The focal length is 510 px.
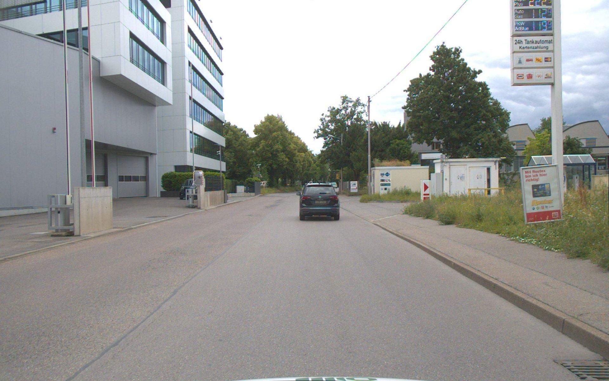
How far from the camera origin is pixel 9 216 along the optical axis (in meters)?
26.2

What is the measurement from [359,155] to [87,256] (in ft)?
180

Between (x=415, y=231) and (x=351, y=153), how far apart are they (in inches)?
1986

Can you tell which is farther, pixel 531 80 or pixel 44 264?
pixel 531 80

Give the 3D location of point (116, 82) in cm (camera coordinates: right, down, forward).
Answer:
(-1362, -702, 3609)

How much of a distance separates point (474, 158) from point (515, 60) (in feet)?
91.7

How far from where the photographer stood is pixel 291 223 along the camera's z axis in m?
21.3

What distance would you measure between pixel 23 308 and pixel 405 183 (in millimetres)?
41604

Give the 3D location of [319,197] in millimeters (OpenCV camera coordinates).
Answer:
(438, 416, 22044)

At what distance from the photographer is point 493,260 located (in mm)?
9246

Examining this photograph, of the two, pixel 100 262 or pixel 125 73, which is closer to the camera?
pixel 100 262

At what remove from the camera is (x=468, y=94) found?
4874 centimetres

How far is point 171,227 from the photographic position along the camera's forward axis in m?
19.5

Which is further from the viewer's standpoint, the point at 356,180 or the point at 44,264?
the point at 356,180

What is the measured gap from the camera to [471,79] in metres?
48.8

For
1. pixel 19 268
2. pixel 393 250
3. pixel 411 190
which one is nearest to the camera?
pixel 19 268

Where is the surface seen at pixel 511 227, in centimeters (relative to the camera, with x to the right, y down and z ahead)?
(503, 96, 1274)

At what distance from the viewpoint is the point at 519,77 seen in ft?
50.5

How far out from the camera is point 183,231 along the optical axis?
1749 cm

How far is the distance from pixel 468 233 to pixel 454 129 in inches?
1497

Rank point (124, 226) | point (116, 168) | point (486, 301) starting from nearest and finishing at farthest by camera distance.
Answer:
point (486, 301)
point (124, 226)
point (116, 168)

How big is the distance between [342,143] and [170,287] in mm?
66034

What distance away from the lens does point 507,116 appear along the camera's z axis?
50846 mm
